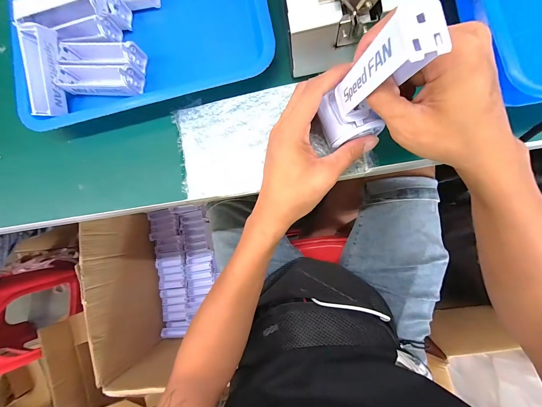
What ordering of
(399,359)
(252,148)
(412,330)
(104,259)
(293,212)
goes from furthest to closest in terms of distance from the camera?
1. (104,259)
2. (412,330)
3. (399,359)
4. (252,148)
5. (293,212)

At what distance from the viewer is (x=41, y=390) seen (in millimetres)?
1219

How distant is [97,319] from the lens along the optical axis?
70.1 centimetres

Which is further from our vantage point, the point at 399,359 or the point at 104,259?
the point at 104,259

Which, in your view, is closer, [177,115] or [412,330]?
[177,115]

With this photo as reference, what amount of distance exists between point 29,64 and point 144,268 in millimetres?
767

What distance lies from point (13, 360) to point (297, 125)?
133.3cm

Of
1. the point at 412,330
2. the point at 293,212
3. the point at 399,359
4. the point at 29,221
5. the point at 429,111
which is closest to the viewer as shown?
the point at 429,111

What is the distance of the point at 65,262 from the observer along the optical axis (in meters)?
1.054

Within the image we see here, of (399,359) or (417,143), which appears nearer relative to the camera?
(417,143)

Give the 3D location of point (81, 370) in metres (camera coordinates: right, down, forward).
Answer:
(-0.697, 0.614, 0.925)

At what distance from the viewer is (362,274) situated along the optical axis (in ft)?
1.499

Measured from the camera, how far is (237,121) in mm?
312

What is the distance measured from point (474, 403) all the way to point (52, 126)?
1187 millimetres

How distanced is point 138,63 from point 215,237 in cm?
35.3

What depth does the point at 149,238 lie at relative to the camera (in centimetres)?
96.3

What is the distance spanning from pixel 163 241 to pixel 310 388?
860 millimetres

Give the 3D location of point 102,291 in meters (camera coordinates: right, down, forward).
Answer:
(-0.503, 0.264, 0.752)

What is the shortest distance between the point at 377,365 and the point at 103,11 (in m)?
0.554

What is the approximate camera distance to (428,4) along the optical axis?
13.9cm

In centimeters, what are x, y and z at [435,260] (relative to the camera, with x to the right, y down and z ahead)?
(28.3, 9.8, 43.2)

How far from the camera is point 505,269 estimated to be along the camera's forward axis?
23.7cm

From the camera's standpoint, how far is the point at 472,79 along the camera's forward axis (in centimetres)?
15.9
